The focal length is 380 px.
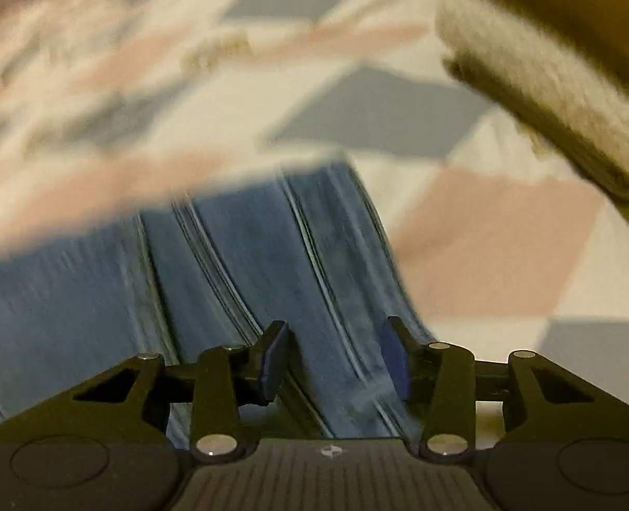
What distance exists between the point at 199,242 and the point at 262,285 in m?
0.038

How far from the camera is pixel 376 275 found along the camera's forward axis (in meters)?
0.166

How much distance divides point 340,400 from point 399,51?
0.352 meters

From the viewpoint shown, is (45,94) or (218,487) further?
(45,94)

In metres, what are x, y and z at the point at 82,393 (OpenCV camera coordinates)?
(-0.051, 0.030, 0.070)

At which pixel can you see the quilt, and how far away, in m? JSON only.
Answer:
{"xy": [493, 244], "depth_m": 0.216}

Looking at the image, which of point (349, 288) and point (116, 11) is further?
point (116, 11)

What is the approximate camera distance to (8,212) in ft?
0.847

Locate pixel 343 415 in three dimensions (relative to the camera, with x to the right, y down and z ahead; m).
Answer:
(0.011, 0.063, 0.144)

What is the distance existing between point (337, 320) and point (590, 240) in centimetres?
17.9

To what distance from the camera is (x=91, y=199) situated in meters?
0.260

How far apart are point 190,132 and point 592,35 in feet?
1.054

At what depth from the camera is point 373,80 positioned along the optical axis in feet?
1.042

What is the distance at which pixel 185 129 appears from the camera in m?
0.307

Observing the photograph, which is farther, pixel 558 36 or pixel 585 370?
pixel 558 36

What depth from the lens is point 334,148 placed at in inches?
10.54

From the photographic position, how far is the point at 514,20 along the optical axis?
23.6 centimetres

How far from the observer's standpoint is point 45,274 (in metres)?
0.179
